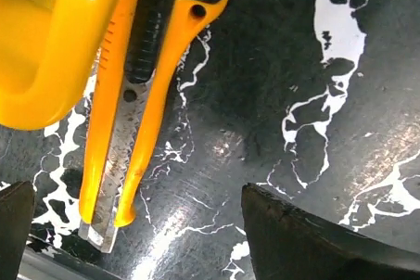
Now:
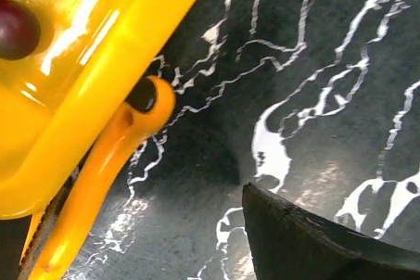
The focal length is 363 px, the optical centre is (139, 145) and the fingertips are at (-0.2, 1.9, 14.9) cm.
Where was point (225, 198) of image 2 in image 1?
[288, 93]
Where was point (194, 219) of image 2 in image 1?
[254, 120]
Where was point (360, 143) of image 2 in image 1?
out of view
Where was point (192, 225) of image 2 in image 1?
[254, 127]
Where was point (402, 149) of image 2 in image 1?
out of view
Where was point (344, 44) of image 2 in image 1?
out of view
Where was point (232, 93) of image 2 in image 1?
out of view
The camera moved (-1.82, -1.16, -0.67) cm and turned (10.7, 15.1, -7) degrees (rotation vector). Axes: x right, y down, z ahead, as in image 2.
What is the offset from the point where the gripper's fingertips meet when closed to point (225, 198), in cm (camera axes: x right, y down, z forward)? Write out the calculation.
Same point in image 1: (288, 93)
Lens distortion: small
With the camera's turn undone = (288, 93) rotated by (-10.7, -15.1, 7) degrees = (185, 174)
Parallax in x = 185 - 225 = -40 px
Pixels from centre = 185 - 139 = 46 px
Depth = (focal length · move right - pixels from centre · move ahead) / parallax = (363 · (-1.82) - 46 · (-0.67)) / (-40) = (-660.66 - (-30.82)) / (-40) = -629.84 / (-40) = 15.7 cm
Right of the camera = (x - centre x) · depth / focal length = (225 - 139) · 15.7 / 363 = 3.7 cm
Down from the camera = (y - centre y) · depth / focal length = (198 - 145) · 15.7 / 363 = 2.3 cm
Offset = (right, down, depth) - fingertips = (3.7, 2.3, 15.7) - (-0.2, 1.9, 14.9) = (3.9, 0.4, 0.8) cm
Would closing now pinch that exact spot? maybe
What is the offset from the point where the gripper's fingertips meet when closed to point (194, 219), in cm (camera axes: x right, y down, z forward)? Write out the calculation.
Same point in image 1: (254, 120)
Lens distortion: small
With the camera's turn undone = (254, 120) rotated by (-10.7, -15.1, 7) degrees = (153, 196)
Parallax in x = 153 - 194 = -41 px
Pixels from centre = 153 - 139 = 14 px
Depth = (focal length · move right - pixels from centre · move ahead) / parallax = (363 · (-1.82) - 14 · (-0.67)) / (-41) = (-660.66 - (-9.38)) / (-41) = -651.28 / (-41) = 15.9 cm
Right of the camera = (x - centre x) · depth / focal length = (194 - 139) · 15.9 / 363 = 2.4 cm
Down from the camera = (y - centre y) · depth / focal length = (219 - 145) · 15.9 / 363 = 3.2 cm
Offset = (right, down, depth) - fingertips = (2.4, 3.2, 15.9) - (-0.2, 1.9, 14.9) = (2.6, 1.3, 1.0) cm
Would closing now pinch that exact spot? maybe
